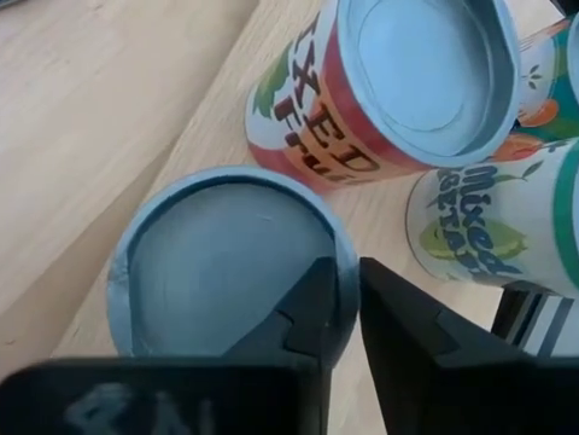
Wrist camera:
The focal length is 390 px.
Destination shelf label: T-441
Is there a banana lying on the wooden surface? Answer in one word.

No

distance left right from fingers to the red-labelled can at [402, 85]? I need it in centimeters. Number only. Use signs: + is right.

1.7

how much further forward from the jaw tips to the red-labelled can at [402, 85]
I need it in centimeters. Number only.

2.0

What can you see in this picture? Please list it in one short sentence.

I can see several can-like containers with colourful labels, a pale wooden surface and a black gripper.

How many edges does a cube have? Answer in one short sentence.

A cube has twelve edges.

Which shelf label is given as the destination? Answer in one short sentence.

The destination shelf label is T-441.

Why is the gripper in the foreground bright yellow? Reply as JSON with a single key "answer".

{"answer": "The gripper in the foreground is black, not bright yellow."}

